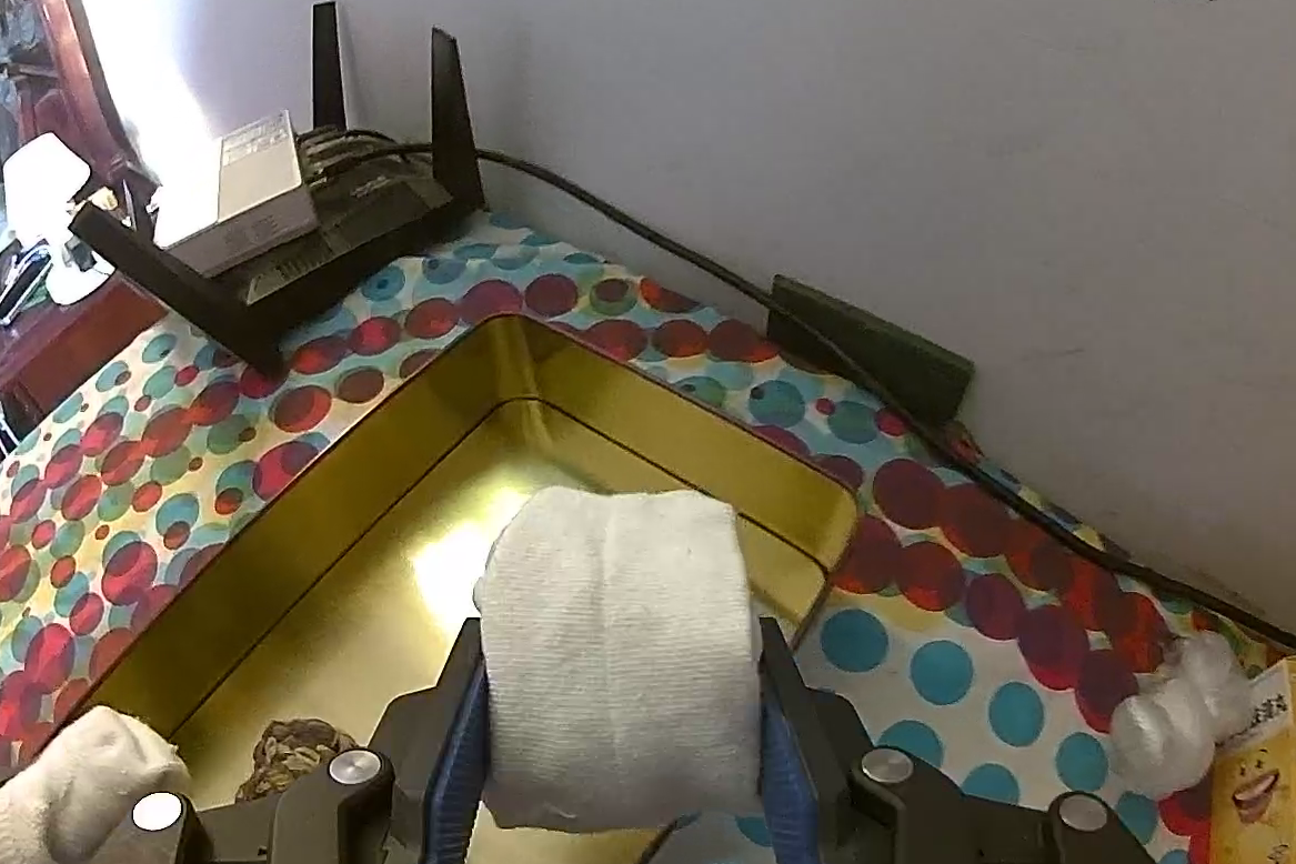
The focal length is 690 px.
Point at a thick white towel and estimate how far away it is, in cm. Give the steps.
Pixel: (619, 628)
Edges: (485, 662), (758, 650)
Apparent size = sqrt((758 - 485)**2 + (662 - 650)**2) = 273 px
True size ~ 4.2 cm
Depth = focal length * true size / apparent size = 690 * 4.2 / 273 = 10.6 cm
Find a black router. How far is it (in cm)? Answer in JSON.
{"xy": [384, 207], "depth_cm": 33.7}
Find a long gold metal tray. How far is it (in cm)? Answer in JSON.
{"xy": [334, 608], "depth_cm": 23.1}
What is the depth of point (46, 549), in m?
0.248
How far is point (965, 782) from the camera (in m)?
0.190
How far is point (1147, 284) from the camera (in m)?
0.185
